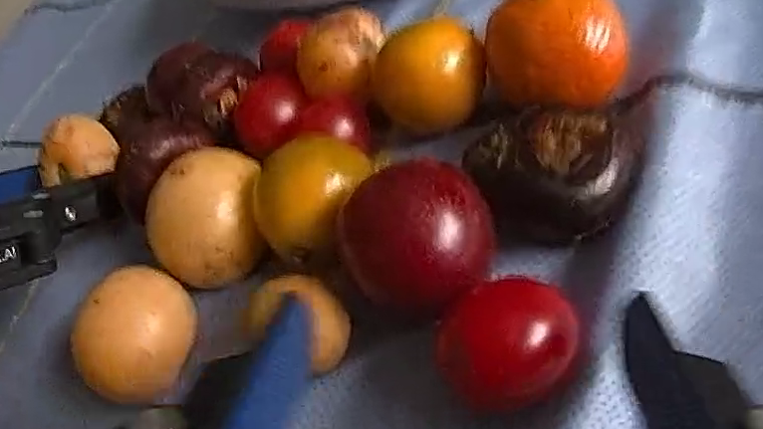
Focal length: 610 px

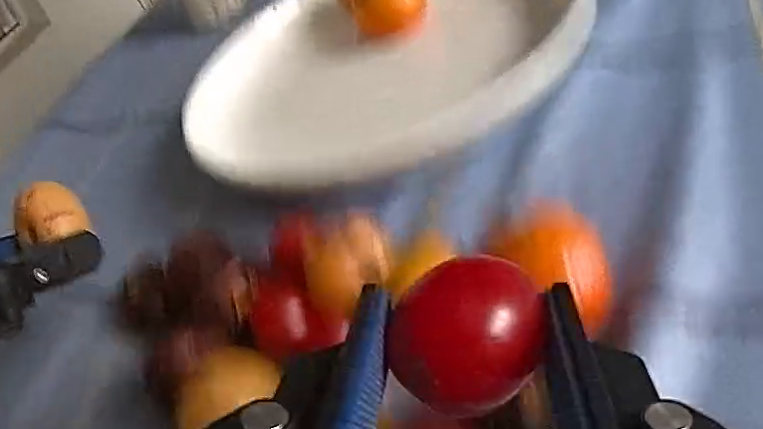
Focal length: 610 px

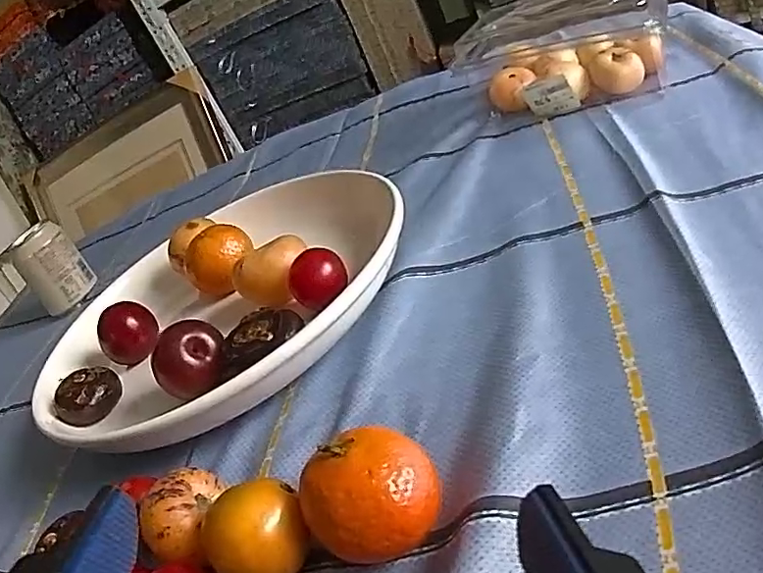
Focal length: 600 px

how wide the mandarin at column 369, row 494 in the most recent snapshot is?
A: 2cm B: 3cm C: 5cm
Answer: C
